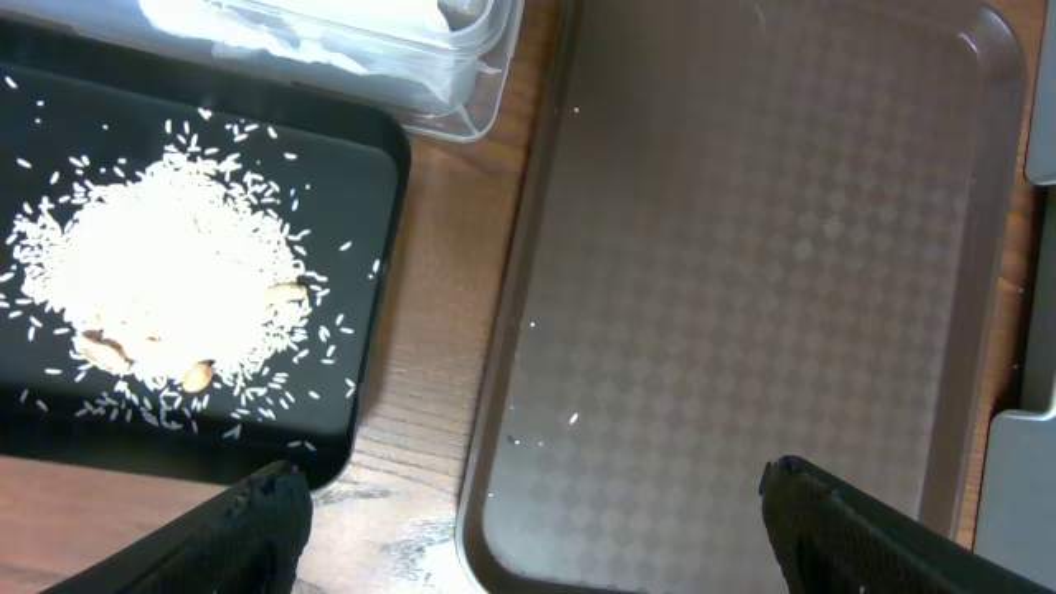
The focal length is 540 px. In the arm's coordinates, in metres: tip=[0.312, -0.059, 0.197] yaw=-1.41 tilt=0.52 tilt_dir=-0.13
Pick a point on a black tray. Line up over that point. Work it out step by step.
Black tray: at (101, 83)
Going straight down, the gripper lands at: (468, 373)
Error right in the picture ~ -0.189 m
Error up in the picture ~ 0.147 m
Picture right, in the arm's axes = (cos(yaw), sin(yaw)) = (cos(-1.41), sin(-1.41)) = (0.160, -0.987)
Picture up, in the arm's axes = (-sin(yaw), cos(yaw)) = (0.987, 0.160)
Move = error right * picture right + error up * picture up = -0.189 * (0.160, -0.987) + 0.147 * (0.987, 0.160) = (0.115, 0.210) m
Goal = tip + move = (0.312, -0.059) + (0.115, 0.210) = (0.427, 0.151) m
Distance to move = sqrt(0.115**2 + 0.210**2) = 0.239 m
Lined up to begin with (within 0.02 m)? 0.239 >= 0.02, so no
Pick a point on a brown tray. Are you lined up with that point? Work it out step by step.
Brown tray: at (756, 254)
Going straight down, the gripper lands at: (468, 373)
Error right in the picture ~ 0.172 m
Error up in the picture ~ 0.071 m
Picture right, in the arm's axes = (cos(yaw), sin(yaw)) = (cos(-1.41), sin(-1.41)) = (0.160, -0.987)
Picture up, in the arm's axes = (-sin(yaw), cos(yaw)) = (0.987, 0.160)
Move = error right * picture right + error up * picture up = 0.172 * (0.160, -0.987) + 0.071 * (0.987, 0.160) = (0.098, -0.158) m
Goal = tip + move = (0.312, -0.059) + (0.098, -0.158) = (0.410, -0.217) m
Distance to move = sqrt(0.098**2 + (-0.158)**2) = 0.186 m
Lined up (within 0.02 m)? 0.186 >= 0.02, so no
